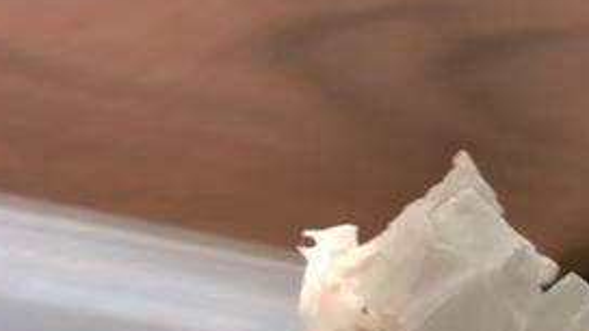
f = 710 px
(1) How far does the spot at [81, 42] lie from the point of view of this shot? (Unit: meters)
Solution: About 0.381 meters.
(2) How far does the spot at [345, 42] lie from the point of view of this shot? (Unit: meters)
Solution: About 0.364 meters.
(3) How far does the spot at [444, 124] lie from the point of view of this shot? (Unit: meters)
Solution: About 0.338 meters.
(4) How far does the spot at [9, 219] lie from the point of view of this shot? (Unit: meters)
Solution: About 0.341 meters.
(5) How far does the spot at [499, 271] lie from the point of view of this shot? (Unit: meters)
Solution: About 0.095 meters.
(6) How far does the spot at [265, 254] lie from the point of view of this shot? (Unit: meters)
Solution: About 0.319 meters.
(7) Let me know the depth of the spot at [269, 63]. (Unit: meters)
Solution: About 0.363 meters.
